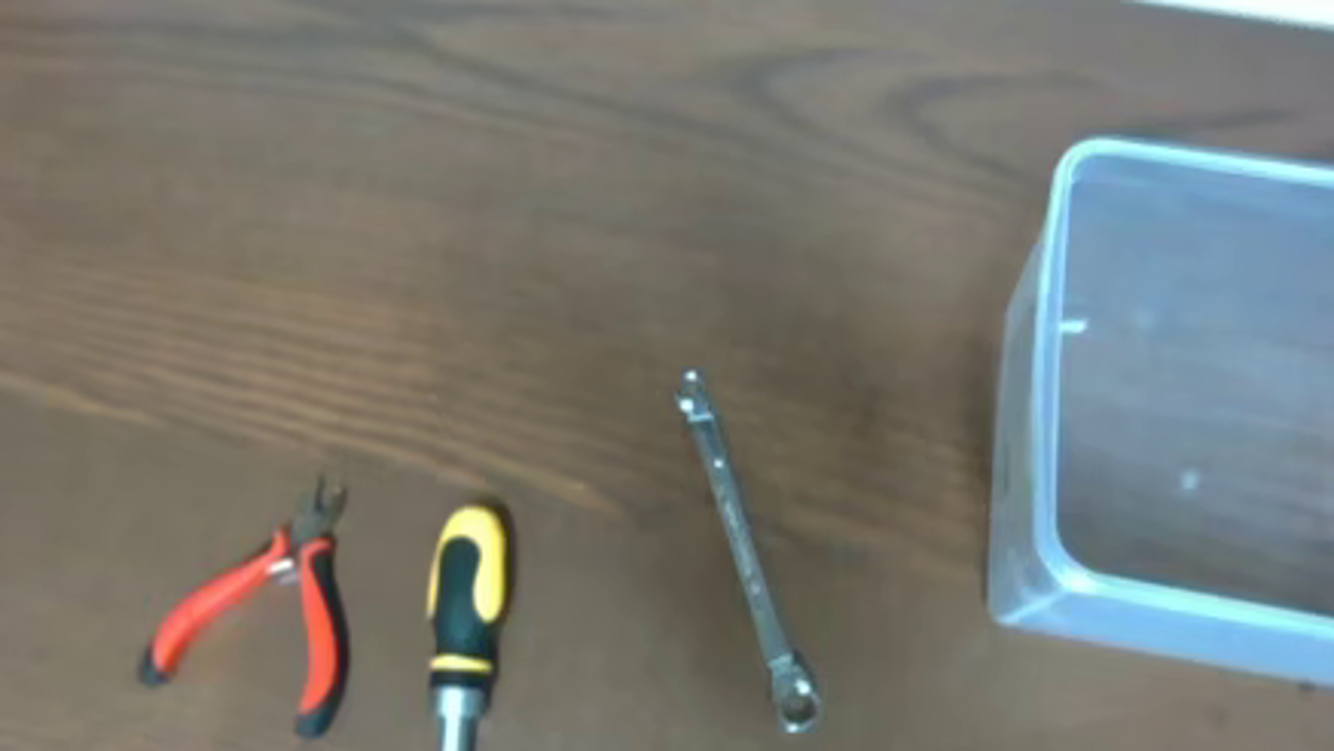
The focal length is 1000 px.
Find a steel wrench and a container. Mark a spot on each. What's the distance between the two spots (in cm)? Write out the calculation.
Steel wrench: pixel (746, 551), depth: about 42.1 cm
Container: pixel (1271, 612), depth: about 31.7 cm
Gap across the image: about 15.9 cm
Depth gap = 42.1 - 31.7 = 10.4 cm
Total distance = sqrt(gap across the image^2 + depth gap^2) = sqrt(15.9^2 + 10.4^2) = 19.0 cm
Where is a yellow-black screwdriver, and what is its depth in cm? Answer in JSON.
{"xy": [462, 639], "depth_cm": 39.1}
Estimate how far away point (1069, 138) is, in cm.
50.3
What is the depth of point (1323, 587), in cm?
41.6
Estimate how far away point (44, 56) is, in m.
0.535
